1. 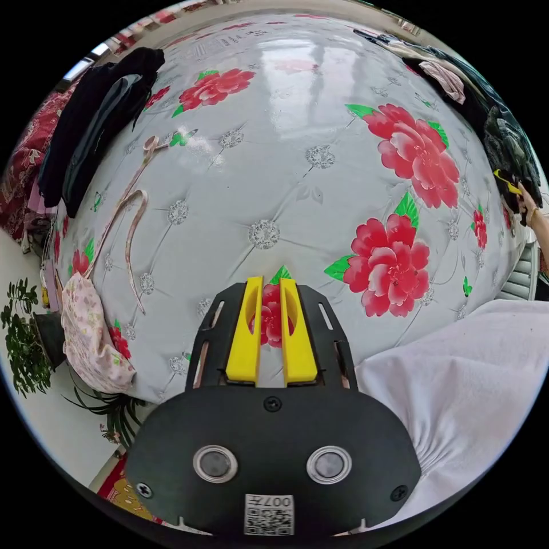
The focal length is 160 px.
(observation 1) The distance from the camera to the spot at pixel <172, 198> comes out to 10.1 inches.
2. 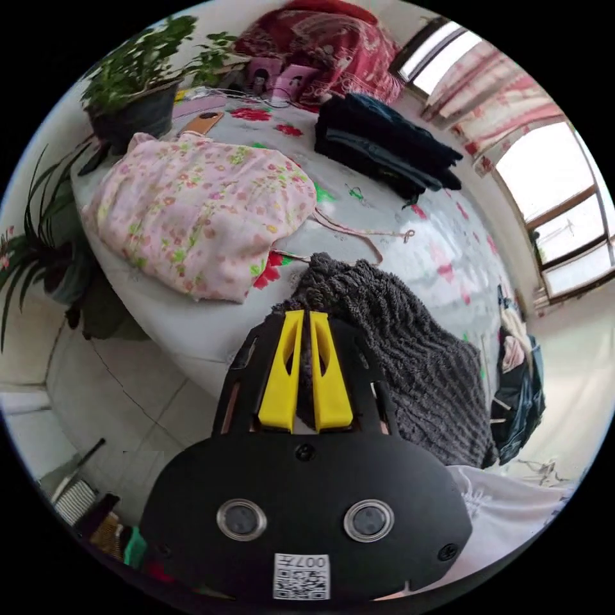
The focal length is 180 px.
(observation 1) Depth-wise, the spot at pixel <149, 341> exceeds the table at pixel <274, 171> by 2.2 inches.
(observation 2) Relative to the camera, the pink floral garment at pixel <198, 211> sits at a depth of 7.2 inches.
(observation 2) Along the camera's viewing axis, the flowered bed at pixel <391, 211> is 18.0 inches out.
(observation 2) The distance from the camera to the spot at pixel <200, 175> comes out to 7.9 inches.
